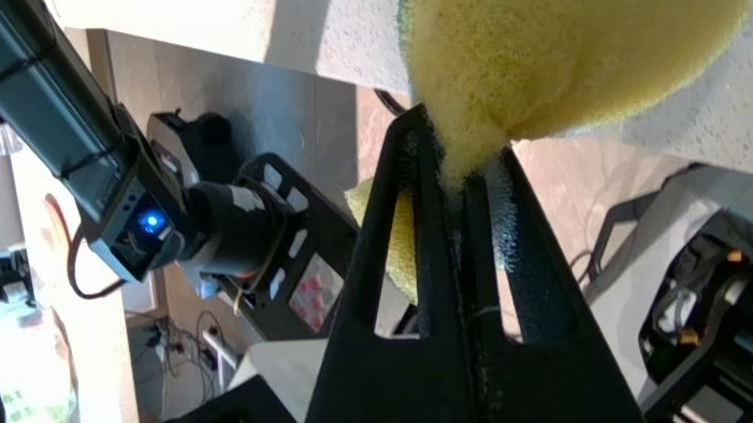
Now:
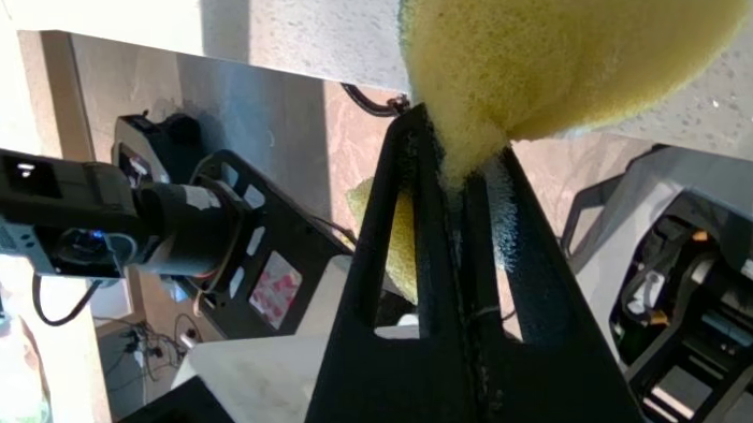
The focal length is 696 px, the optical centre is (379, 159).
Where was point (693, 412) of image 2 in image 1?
out of view
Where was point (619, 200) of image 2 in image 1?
[653, 216]
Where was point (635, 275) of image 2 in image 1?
[667, 292]
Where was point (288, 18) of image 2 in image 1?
[343, 28]
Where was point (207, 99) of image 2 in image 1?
[240, 99]
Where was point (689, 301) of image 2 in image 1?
[721, 321]
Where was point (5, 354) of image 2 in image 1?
[36, 343]
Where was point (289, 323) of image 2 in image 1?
[329, 326]
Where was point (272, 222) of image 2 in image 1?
[314, 226]
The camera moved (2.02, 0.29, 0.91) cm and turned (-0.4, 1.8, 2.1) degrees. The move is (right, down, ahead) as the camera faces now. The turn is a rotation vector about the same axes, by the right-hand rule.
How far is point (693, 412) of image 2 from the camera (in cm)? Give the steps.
Same point in image 1: out of view, so can't triangulate
Depth ≈ 89.2 cm
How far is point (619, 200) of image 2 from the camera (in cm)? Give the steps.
Same point in image 1: (653, 216)
Lens distortion: small
With the camera's turn undone = (653, 216) rotated by (0.4, -1.8, -2.1) degrees = (630, 201)
Disparity in x = 630 - 619 = 11 px
Pixels from centre = 630 - 379 = 251 px
Depth = (focal length · move right - pixels from centre · move ahead) / disparity = (696 · 2.02 - 251 · 0.91) / 11 = (1405.92 - 228.41) / 11 = 1177.51 / 11 = 107.0 cm
